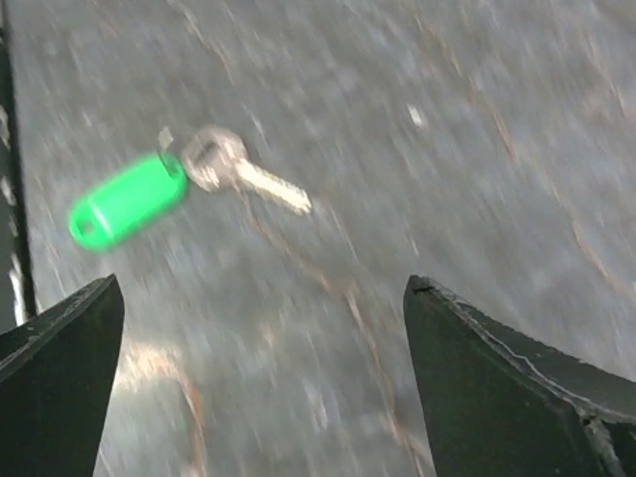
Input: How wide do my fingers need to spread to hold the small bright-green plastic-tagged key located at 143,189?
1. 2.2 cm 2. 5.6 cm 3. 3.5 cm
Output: 1
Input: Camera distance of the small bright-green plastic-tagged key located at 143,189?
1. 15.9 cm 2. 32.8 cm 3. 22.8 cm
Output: 3
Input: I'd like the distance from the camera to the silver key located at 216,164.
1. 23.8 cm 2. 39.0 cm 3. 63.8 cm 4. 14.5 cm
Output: 1
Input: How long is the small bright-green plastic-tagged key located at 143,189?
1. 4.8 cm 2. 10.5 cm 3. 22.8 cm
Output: 1
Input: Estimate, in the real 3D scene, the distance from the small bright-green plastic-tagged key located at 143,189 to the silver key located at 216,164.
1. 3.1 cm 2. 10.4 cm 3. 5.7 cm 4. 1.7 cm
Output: 1
